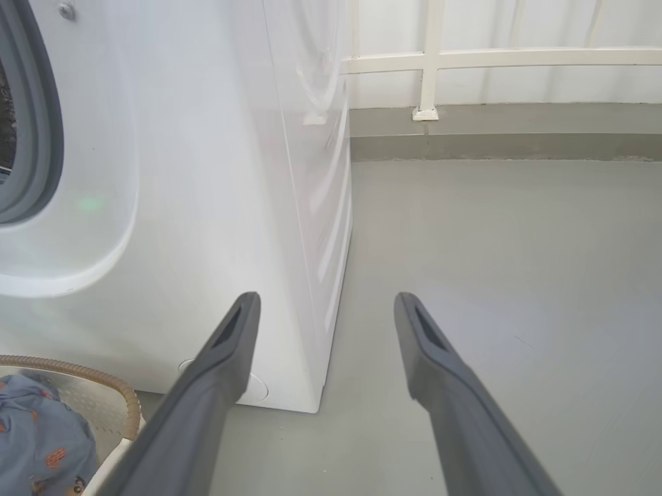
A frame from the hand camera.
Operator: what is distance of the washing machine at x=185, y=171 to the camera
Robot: about 19.4 centimeters
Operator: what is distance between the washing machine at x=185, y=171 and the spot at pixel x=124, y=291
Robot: about 15.1 centimeters
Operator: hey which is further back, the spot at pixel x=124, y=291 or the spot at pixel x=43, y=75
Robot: the spot at pixel x=124, y=291
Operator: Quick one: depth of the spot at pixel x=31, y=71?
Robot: about 18.3 centimeters
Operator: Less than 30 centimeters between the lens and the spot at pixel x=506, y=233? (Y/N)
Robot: N
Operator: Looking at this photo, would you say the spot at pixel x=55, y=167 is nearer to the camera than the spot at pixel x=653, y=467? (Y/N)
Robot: Y
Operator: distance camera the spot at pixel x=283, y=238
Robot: about 23.0 centimeters
